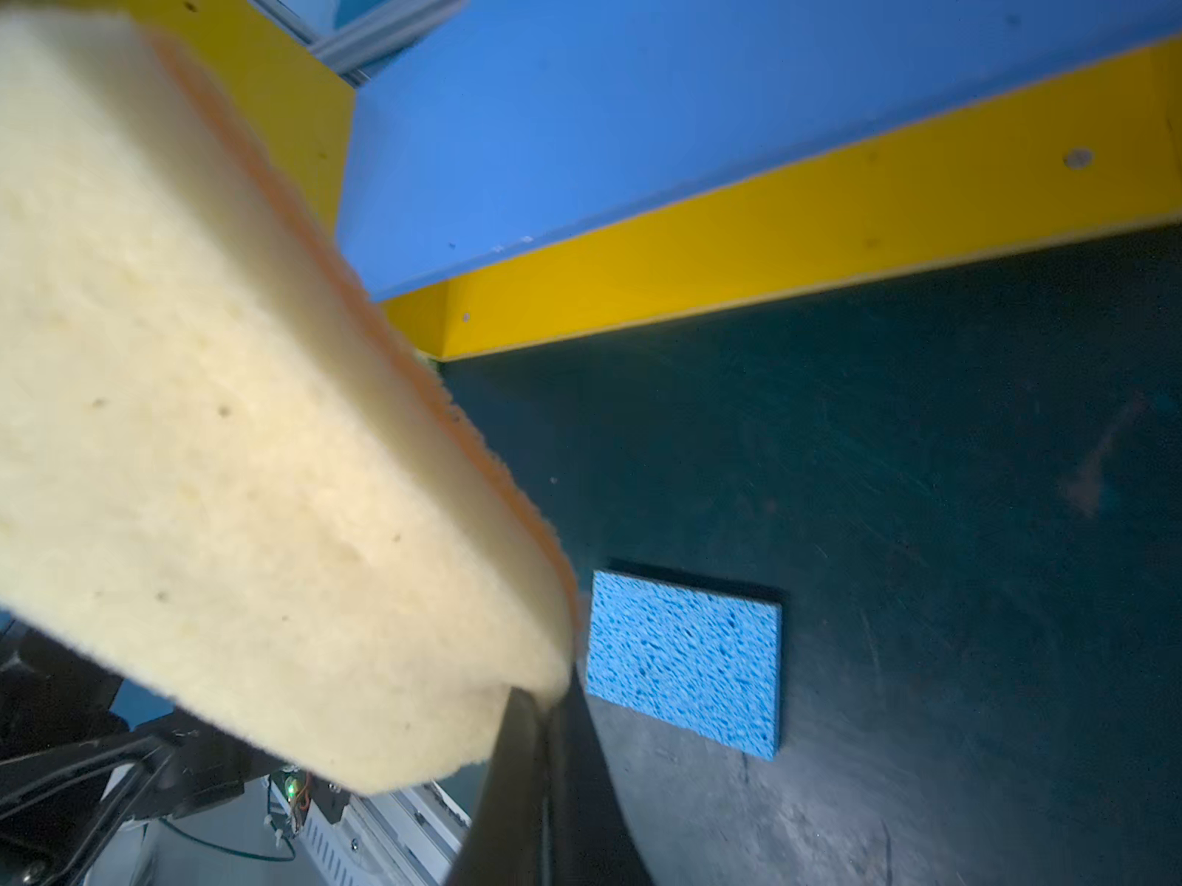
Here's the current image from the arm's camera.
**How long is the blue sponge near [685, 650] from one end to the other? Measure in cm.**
11.8

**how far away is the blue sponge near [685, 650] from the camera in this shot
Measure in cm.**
30.8

